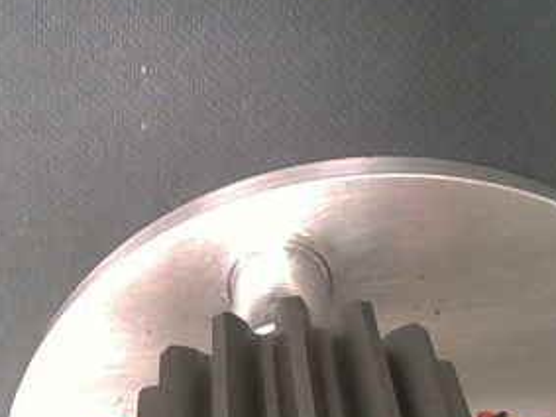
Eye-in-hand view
Question: the depth at the spot at (193, 231)? Spell it out.
Answer: twelve centimetres

Question: Kindly provide the distance between the bare peg at (279, 266) and the spot at (81, 6). Spell it out.
Answer: five centimetres

Question: Judging from the image, how far is the spot at (248, 46) from the spot at (199, 341)? Spell it out.
Answer: five centimetres

Question: Depth of the bare peg at (279, 266) from the viewer? Spell it out.
Answer: eleven centimetres

Question: So how far away from us is the spot at (490, 107) in this picture? Spell it out.
Answer: twelve centimetres

Question: Could you estimate how far the spot at (199, 341) is from the camera? Spell it out.
Answer: twelve centimetres

Question: Distance of the spot at (158, 128) relative to the spot at (490, 107)? Spell it out.
Answer: five centimetres

